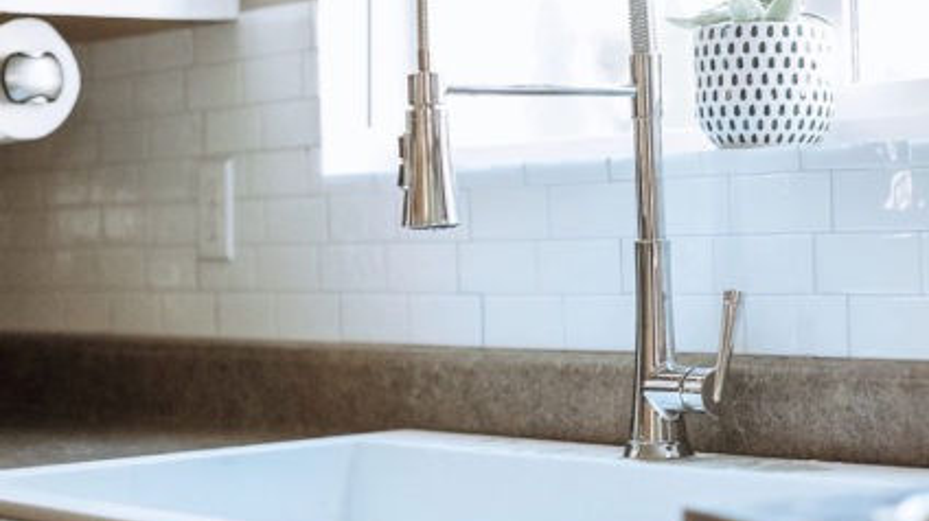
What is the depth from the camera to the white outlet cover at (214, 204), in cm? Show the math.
Edges: (216, 157), (216, 262)
Actual span across the line of sight ≈ 14.6 cm
Apparent span = 262 - 157 = 105 px
Focal length ≈ 1890 px
Distance = focal length · actual span / apparent span = 1890 · 14.6 / 105 = 262.8 cm
